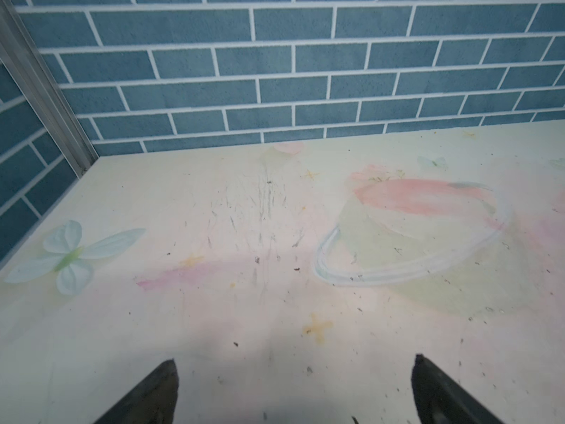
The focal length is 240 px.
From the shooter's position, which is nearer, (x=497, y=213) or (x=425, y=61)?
(x=497, y=213)

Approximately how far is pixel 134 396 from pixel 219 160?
0.353m

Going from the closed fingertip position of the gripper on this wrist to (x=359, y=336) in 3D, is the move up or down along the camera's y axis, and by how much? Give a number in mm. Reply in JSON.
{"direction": "down", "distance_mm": 31}

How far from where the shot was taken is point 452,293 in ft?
0.647

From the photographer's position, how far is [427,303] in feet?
0.626

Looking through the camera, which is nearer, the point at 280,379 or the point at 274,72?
the point at 280,379

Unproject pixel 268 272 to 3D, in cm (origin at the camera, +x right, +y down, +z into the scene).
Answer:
(-1.3, 5.4, 22.2)

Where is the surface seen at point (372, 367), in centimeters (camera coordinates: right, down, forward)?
(6.3, 10.2, 15.7)

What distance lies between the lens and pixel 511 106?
0.479m

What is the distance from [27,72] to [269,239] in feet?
1.343

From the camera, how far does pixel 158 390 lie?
0.077 metres

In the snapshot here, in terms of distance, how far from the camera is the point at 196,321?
0.622 ft

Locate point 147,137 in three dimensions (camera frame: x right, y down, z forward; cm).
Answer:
(-23.5, -12.0, 44.0)

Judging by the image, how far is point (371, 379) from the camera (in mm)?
151

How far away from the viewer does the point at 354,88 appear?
1.415ft

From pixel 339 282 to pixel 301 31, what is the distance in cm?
35.6

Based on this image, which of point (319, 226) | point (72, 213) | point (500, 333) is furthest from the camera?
point (72, 213)

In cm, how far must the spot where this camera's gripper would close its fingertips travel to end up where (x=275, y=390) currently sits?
8.0

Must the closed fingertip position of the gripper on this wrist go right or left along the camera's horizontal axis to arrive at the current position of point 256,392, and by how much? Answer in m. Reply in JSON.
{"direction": "left", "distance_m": 0.020}

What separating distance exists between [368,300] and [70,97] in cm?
50.5

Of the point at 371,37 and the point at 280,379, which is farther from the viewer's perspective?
the point at 371,37

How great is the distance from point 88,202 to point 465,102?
0.654 metres

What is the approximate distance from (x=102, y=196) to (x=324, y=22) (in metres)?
0.394

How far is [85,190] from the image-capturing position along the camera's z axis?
0.351m

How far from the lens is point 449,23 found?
39.2 cm

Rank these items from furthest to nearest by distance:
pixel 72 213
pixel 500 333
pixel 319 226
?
pixel 72 213, pixel 319 226, pixel 500 333

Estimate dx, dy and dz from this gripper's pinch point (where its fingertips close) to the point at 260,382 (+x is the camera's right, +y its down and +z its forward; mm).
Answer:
(-18, 50, 64)
